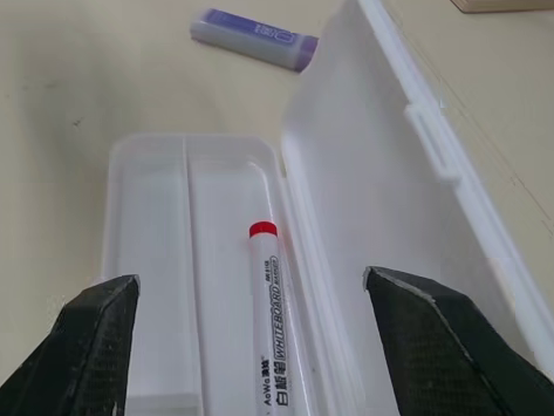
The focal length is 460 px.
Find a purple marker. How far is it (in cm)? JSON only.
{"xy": [266, 42], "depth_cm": 29.6}
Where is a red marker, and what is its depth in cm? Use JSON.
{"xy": [271, 343], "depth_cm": 17.8}
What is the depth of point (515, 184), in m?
0.25
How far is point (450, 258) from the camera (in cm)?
11.6
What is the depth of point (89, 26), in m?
0.30
